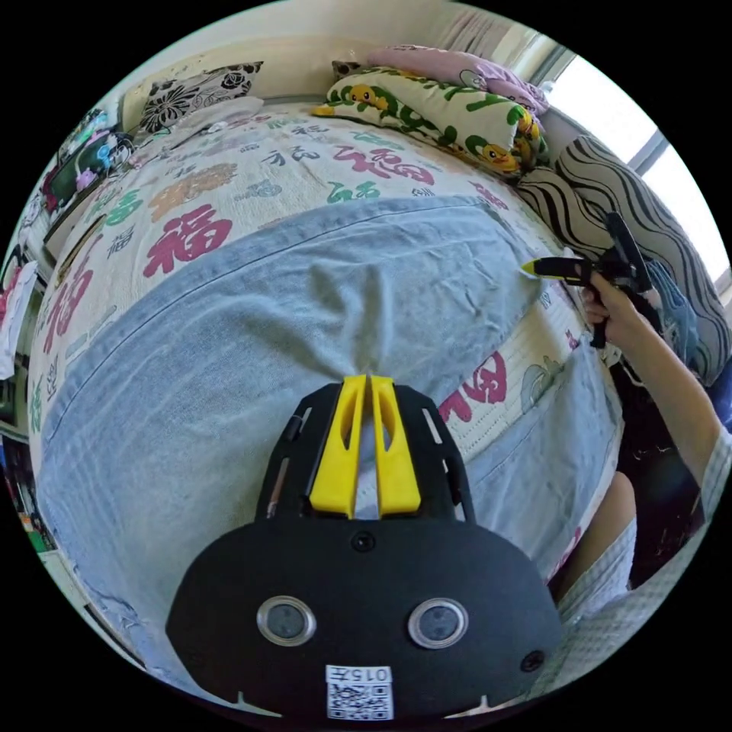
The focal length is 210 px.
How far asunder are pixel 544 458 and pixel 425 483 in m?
0.25

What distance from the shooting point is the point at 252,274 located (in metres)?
0.18

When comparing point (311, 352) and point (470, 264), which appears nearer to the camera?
point (311, 352)

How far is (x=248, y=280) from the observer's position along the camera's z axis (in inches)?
7.13

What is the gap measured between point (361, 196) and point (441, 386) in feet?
0.98

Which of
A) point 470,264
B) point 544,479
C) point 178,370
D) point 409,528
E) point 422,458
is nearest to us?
point 409,528

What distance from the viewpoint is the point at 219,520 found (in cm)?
11.7

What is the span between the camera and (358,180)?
277 millimetres

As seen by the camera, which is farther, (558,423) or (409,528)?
(558,423)

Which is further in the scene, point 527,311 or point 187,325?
point 527,311

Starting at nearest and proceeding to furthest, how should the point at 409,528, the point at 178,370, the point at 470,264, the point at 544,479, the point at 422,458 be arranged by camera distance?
the point at 409,528 < the point at 422,458 < the point at 178,370 < the point at 544,479 < the point at 470,264

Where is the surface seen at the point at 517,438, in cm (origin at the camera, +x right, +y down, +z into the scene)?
(16.3, 7.1, 19.5)

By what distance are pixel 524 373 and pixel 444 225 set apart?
24.8 centimetres

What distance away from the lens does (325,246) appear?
0.695 feet

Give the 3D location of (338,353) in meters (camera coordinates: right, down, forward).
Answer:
(-0.025, -0.016, 0.176)

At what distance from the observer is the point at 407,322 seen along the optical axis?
0.20 metres

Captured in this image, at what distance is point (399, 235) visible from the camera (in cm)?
24.2

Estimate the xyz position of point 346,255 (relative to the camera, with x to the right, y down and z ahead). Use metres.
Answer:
(-0.024, -0.127, 0.212)

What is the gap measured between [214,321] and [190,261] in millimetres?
107

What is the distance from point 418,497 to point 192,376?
189 millimetres

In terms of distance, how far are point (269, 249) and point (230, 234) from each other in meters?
0.07

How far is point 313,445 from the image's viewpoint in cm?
7.8

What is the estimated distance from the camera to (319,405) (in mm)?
97
